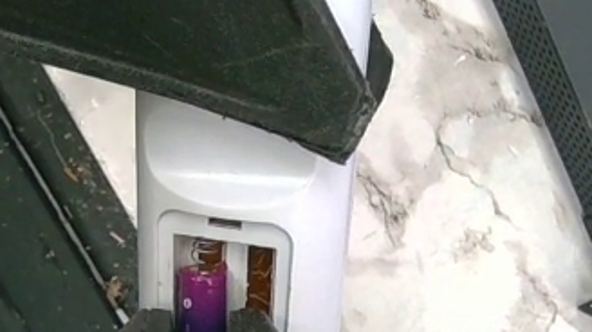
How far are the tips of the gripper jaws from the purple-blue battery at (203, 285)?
About 1.1 cm

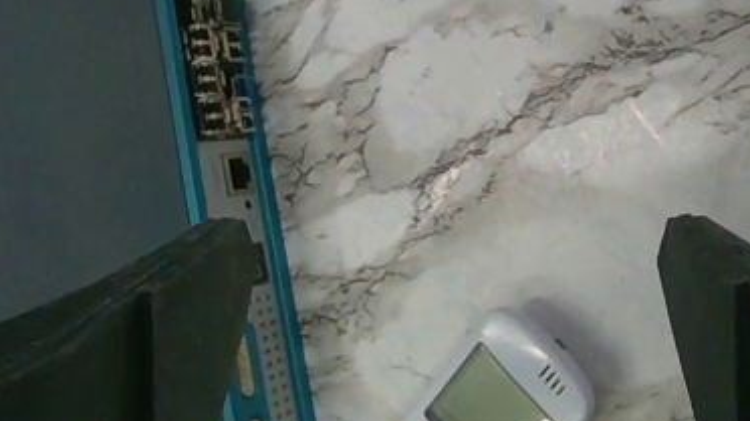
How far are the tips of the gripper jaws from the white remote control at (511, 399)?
About 12.3 cm

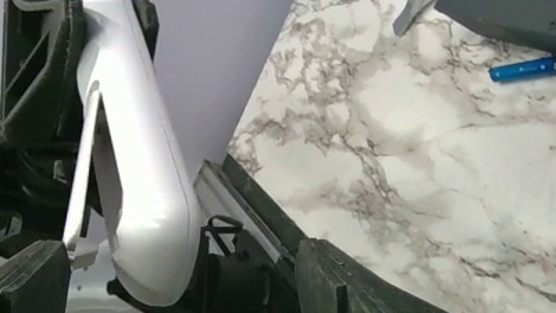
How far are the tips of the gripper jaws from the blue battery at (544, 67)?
About 28.2 cm

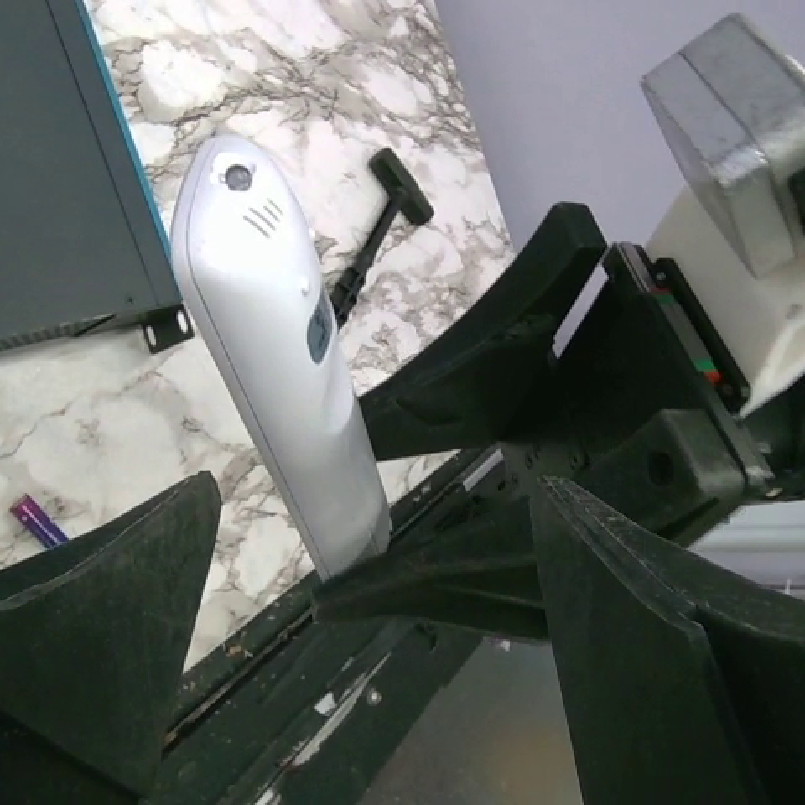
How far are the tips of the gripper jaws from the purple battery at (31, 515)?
About 23.4 cm

